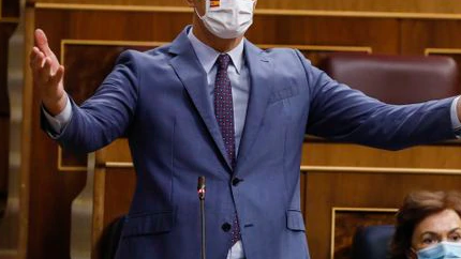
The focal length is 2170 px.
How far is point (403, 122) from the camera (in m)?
4.789
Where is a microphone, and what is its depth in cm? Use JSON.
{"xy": [203, 238], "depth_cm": 459.3}
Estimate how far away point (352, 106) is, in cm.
490.1
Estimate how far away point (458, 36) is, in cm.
688.6
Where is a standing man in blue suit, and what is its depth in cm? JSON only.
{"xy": [227, 147], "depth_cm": 482.2}
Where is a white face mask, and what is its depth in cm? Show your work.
Position in the image: (227, 15)
Opposite edges: (195, 11), (253, 17)
Span in the image = √((253 − 195)² + (17 − 11)²) = 58 px
Actual span ≈ 13.0 cm
Distance from the camera = focal length × actual span / span in the image = 2170 × 13.0 / 58 = 486.4 cm
